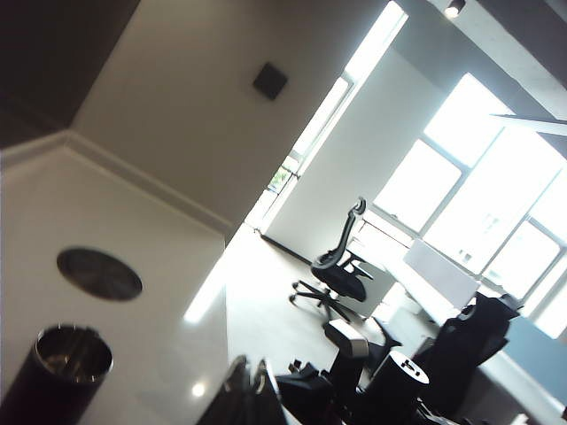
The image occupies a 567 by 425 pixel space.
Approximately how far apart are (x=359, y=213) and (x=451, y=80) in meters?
1.777

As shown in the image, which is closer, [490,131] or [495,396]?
[495,396]

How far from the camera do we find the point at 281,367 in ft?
7.370

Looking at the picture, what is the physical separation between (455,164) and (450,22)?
138.4 cm

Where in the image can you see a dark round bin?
(58, 373)

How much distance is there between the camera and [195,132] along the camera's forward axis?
4.200 feet

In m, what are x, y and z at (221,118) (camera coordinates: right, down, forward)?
(-0.223, -0.304, 1.282)

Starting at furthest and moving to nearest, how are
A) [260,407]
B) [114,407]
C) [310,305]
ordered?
[310,305], [114,407], [260,407]

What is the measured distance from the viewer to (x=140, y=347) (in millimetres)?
677

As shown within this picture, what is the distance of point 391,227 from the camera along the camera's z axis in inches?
172.47

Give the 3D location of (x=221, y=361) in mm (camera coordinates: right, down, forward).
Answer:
(-133, 285, 776)

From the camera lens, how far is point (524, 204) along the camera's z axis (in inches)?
176.96

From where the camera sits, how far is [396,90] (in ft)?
12.917

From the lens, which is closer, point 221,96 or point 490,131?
point 221,96

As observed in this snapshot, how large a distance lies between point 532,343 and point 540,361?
12.8cm

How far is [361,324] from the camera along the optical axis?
3.545 meters

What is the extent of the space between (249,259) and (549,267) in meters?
3.582

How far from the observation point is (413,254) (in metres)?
3.848
